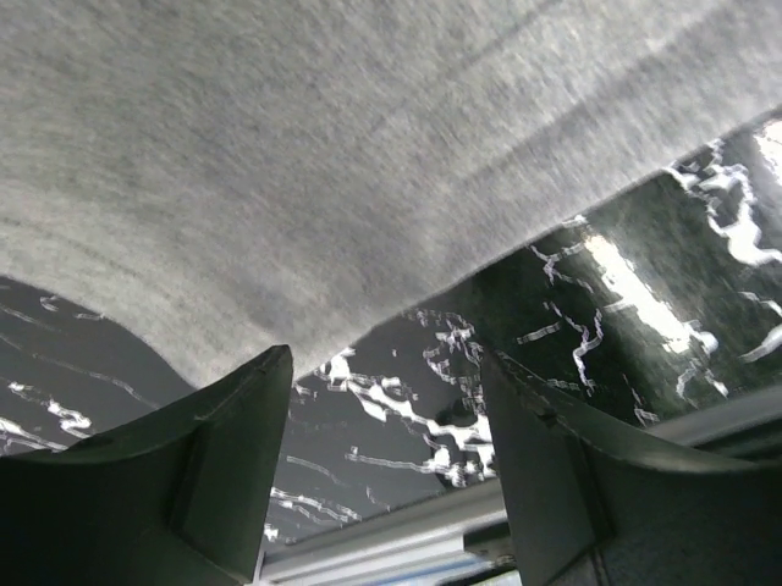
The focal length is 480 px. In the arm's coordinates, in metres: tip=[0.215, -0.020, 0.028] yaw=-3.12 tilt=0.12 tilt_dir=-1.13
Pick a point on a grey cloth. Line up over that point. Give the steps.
Grey cloth: at (237, 177)
Where the gripper would land: (390, 313)
Gap right in the picture ≈ -0.042 m
Gap up in the picture ≈ 0.051 m
Picture right, in the arm's axes = (cos(yaw), sin(yaw)) = (cos(-3.12), sin(-3.12)) = (-1.000, -0.022)
Picture up, in the arm's axes = (-sin(yaw), cos(yaw)) = (0.022, -1.000)
Move = gap right · picture right + gap up · picture up = -0.042 · (-1.000, -0.022) + 0.051 · (0.022, -1.000) = (0.043, -0.050) m
Target = tip + move = (0.215, -0.020) + (0.043, -0.050) = (0.258, -0.070) m
Length of the move = √(0.043² + (-0.050)²) = 0.066 m
Lined up already (within 0.02 m)? 0.066 ≥ 0.02, so no
